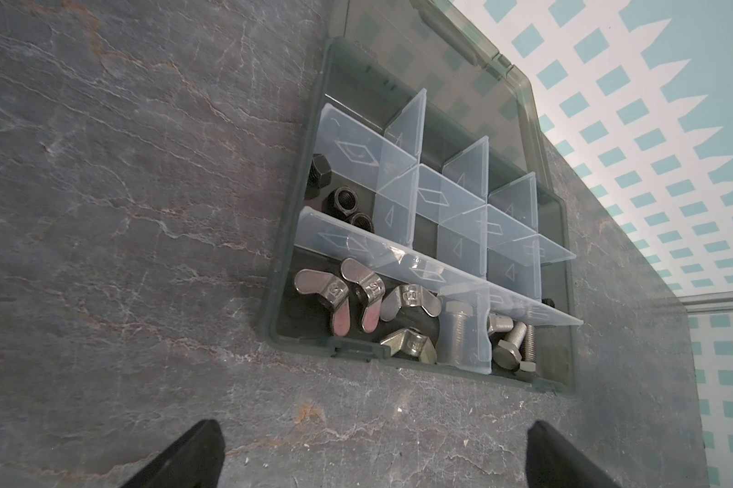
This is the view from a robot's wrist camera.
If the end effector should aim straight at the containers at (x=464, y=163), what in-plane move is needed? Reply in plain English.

Needs 91 millimetres to the right and 38 millimetres up to point at the containers.

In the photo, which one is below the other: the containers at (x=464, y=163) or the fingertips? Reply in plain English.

In the photo, the fingertips are below the containers at (x=464, y=163).

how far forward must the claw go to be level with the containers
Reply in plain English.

234 millimetres or so.

